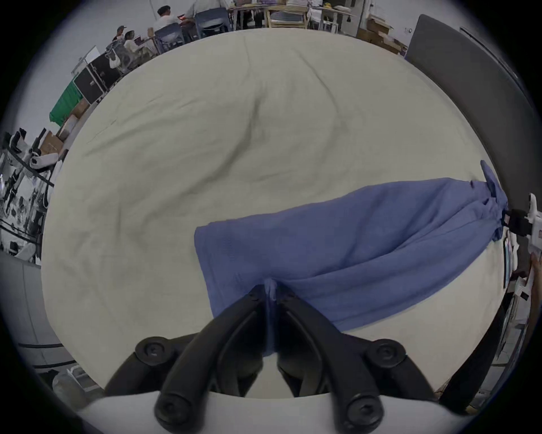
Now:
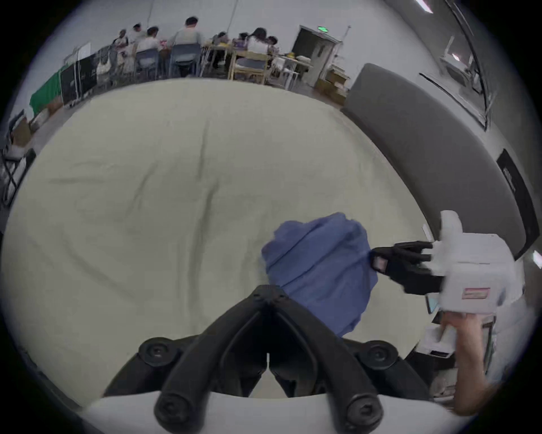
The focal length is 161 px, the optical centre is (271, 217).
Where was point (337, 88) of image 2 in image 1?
[382, 38]
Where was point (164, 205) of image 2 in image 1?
[307, 137]
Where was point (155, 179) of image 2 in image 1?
[273, 108]
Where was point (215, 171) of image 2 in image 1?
[349, 103]
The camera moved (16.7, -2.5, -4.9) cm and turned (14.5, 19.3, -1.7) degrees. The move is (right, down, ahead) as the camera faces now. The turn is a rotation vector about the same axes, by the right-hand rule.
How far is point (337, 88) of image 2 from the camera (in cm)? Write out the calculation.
Match in image 1: (382, 38)
Lens distortion: too large to triangulate
Depth by eye ≈ 357.6 cm
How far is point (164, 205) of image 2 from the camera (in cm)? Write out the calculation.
Match in image 1: (307, 137)
Lens distortion: too large to triangulate
Depth by eye ≈ 24.1 cm
